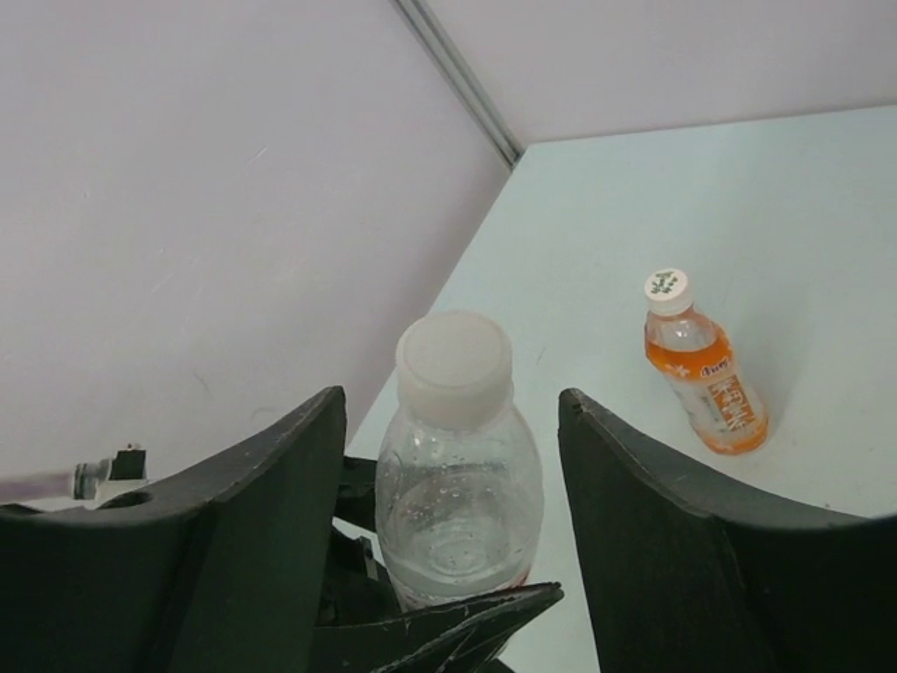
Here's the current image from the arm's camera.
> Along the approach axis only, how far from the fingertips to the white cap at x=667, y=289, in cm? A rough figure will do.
17cm ahead.
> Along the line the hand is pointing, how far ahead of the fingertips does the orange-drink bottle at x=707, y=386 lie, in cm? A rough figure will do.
Roughly 14cm.
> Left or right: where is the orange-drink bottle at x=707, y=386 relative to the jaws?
right
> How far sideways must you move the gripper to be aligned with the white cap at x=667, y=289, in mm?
Around 143mm right.
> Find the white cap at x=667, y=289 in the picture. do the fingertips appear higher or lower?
The fingertips are lower in the picture.
